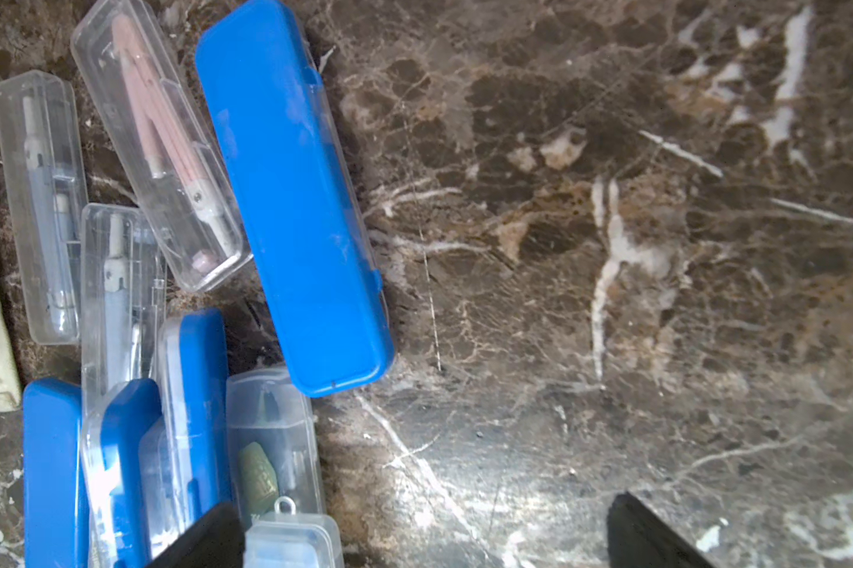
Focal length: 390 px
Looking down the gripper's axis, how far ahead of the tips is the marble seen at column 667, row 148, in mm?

83

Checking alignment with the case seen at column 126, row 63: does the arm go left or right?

left

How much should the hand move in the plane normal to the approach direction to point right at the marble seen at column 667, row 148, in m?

right by 0.085, then up by 0.070

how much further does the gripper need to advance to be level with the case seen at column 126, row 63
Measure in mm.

158

